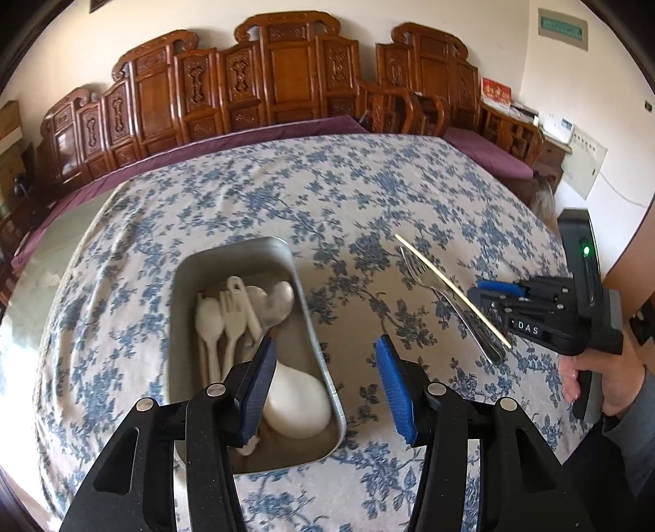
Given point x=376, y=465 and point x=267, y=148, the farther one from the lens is point x=267, y=148.
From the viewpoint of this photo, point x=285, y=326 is 25 centimeters away.
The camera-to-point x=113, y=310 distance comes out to 25 centimeters.
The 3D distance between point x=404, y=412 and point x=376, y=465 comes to 14 centimeters.
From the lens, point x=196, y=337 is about 23 centimeters away.
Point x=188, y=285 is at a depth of 24 centimeters.
